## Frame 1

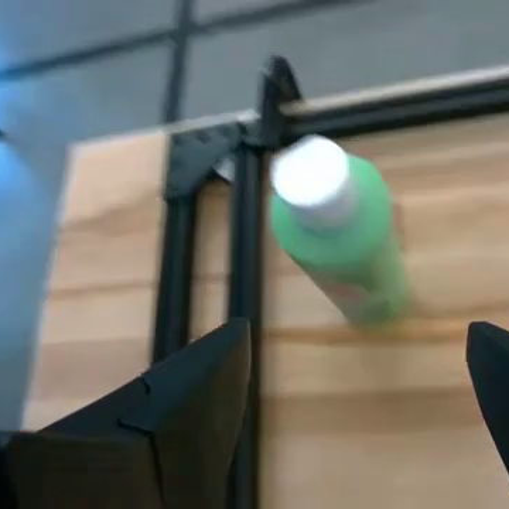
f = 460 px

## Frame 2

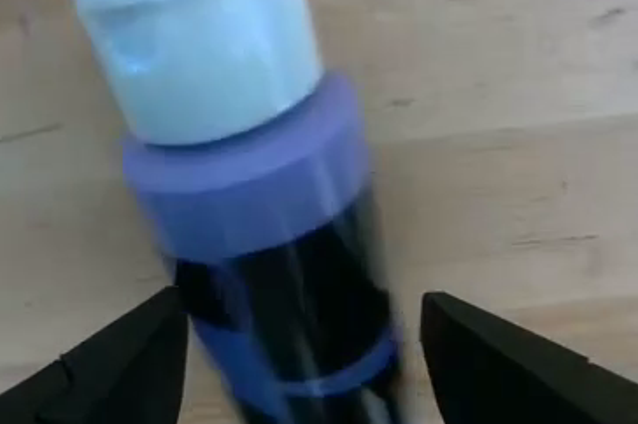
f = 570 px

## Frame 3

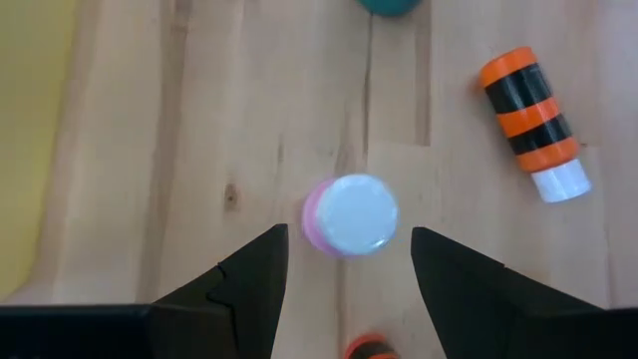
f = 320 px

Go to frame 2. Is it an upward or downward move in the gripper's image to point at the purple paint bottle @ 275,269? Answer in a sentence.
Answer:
Shift up, then it points at the purple paint bottle @ 275,269.
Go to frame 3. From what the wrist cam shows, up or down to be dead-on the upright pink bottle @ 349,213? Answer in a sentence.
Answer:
It has to go up to point at the upright pink bottle @ 349,213.
